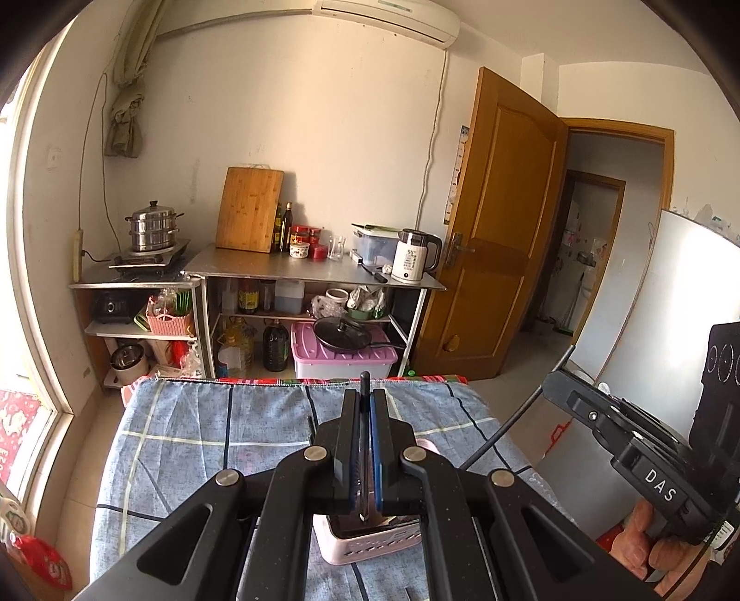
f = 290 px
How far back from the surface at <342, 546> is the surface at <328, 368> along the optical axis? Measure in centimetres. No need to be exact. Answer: ~113 cm
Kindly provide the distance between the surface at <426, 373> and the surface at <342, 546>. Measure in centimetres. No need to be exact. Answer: ~159 cm
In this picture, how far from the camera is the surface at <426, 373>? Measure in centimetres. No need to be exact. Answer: ~177 cm
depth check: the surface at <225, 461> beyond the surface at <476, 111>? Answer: No
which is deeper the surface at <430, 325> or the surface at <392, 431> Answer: The surface at <430, 325>
